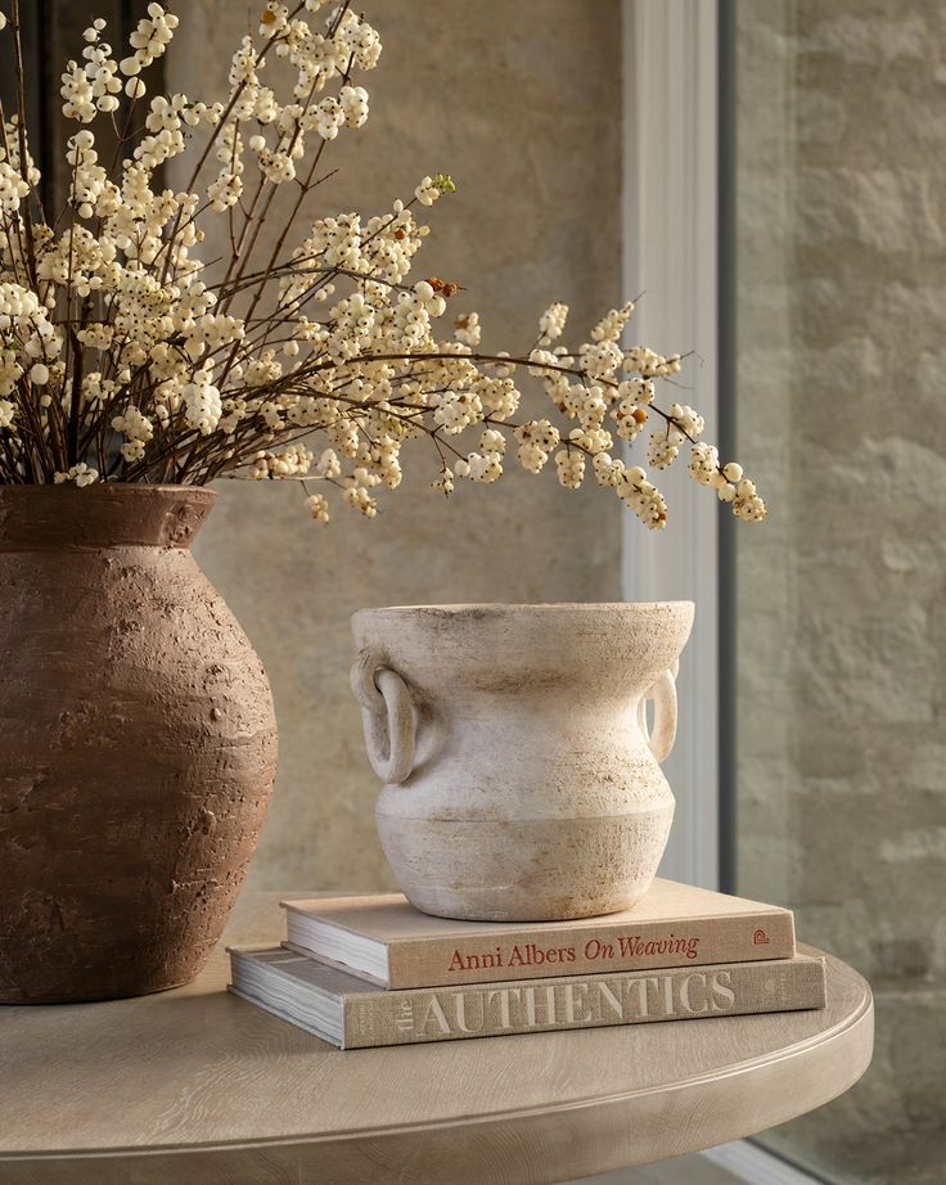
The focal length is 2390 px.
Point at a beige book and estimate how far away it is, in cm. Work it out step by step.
Position in the image: (513, 1004)
Edges: (235, 994), (821, 994)
Apparent size = 821 - 235 = 586 px
Real size ≈ 38.4 cm
Distance = focal length · real size / apparent size = 2390 · 38.4 / 586 = 156.6 cm
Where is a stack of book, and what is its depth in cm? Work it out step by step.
Position in the image: (523, 967)
Edges: (235, 977), (821, 962)
Apparent size = √((821 - 235)² + (977 - 962)²) = 586 px
Real size ≈ 38.6 cm
Distance = focal length · real size / apparent size = 2390 · 38.6 / 586 = 157.4 cm
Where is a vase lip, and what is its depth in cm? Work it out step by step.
Position in the image: (530, 608)
Edges: (352, 613), (694, 603)
Apparent size = √((694 - 352)² + (613 - 603)²) = 342 px
Real size ≈ 22.9 cm
Distance = focal length · real size / apparent size = 2390 · 22.9 / 342 = 160.0 cm
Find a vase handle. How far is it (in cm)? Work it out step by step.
Position in the image: (384, 717)
Edges: (368, 648), (400, 783)
Apparent size = √((400 - 368)² + (783 - 648)²) = 139 px
Real size ≈ 9.5 cm
Distance = focal length · real size / apparent size = 2390 · 9.5 / 139 = 163.3 cm
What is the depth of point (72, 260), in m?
1.681
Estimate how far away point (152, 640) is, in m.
1.660
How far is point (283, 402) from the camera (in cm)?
177.3
